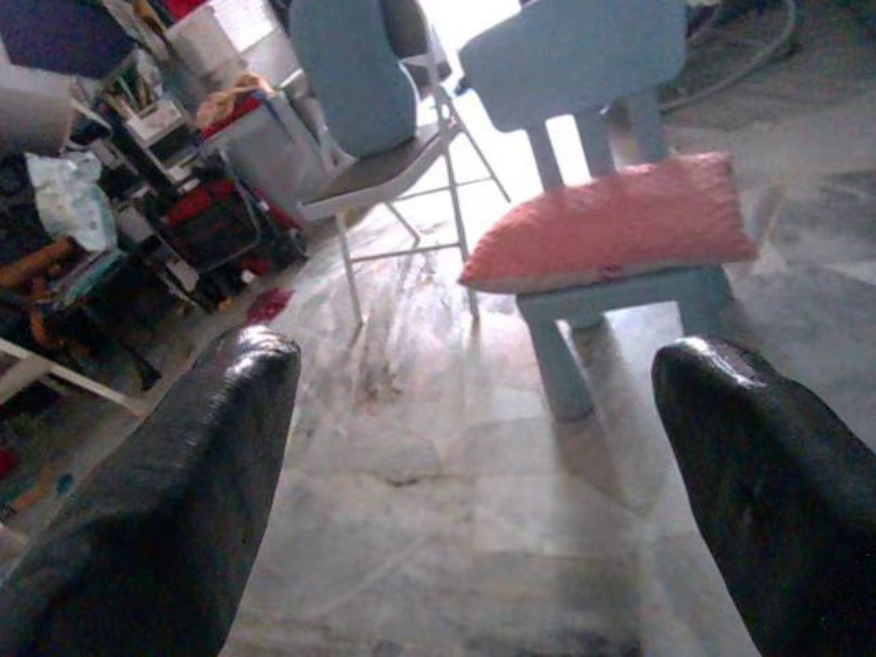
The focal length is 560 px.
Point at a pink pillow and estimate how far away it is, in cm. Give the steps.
Pixel: (661, 215)
Edges: (478, 244), (738, 204)
Span in the image = √((738 − 478)² + (244 − 204)²) = 263 px
Physical span ≈ 39.1 cm
Distance from the camera = focal length × physical span ÷ span in the image = 560 × 39.1 ÷ 263 = 83.3 cm
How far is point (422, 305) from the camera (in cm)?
155.7
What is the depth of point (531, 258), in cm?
87.2
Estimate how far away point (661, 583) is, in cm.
78.4
